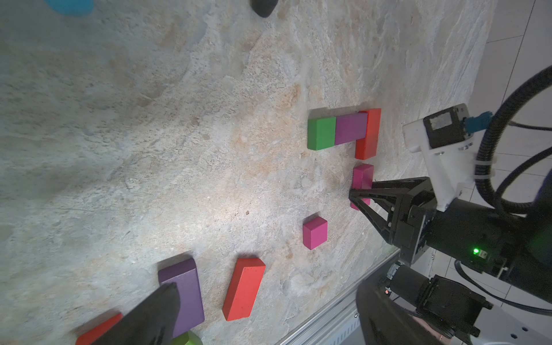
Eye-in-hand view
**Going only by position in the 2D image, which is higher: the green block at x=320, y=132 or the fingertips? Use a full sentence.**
The green block at x=320, y=132 is higher in the 2D image.

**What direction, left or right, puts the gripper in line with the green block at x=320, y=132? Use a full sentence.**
In this image, the green block at x=320, y=132 sits on the gripper's right.

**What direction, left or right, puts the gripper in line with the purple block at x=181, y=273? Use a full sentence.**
In this image, the purple block at x=181, y=273 sits on the gripper's left.

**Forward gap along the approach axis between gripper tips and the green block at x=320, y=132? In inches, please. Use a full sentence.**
To be level with the green block at x=320, y=132, the gripper must still advance 5.5 in.

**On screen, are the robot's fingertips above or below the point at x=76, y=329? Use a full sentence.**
In the photo, the robot's fingertips are above the point at x=76, y=329.

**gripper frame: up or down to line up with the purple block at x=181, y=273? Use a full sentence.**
In the end effector's frame, the vertical direction toward the purple block at x=181, y=273 is down.

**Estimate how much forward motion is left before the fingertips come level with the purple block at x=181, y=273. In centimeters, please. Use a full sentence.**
Along the gripper's pointing direction, the purple block at x=181, y=273 lies ahead of the fingertips by 4.7 cm.

